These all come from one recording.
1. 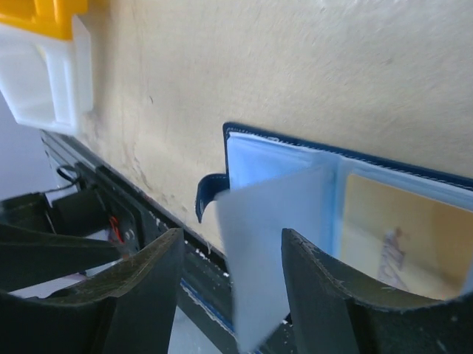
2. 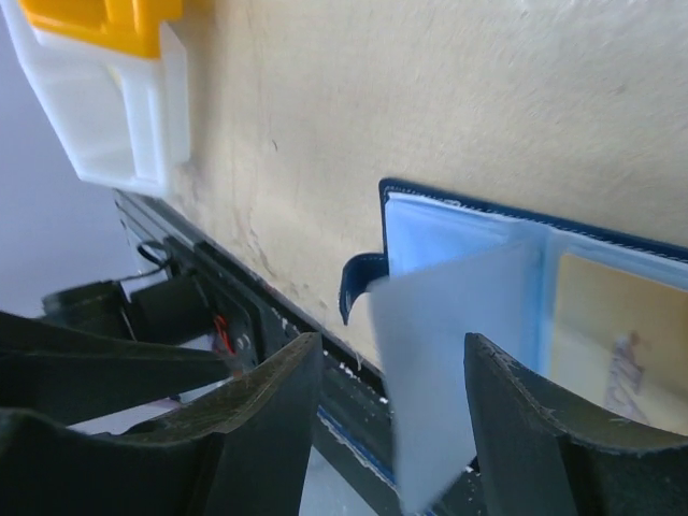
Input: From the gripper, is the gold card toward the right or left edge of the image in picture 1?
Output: right
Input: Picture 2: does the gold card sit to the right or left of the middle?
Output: right
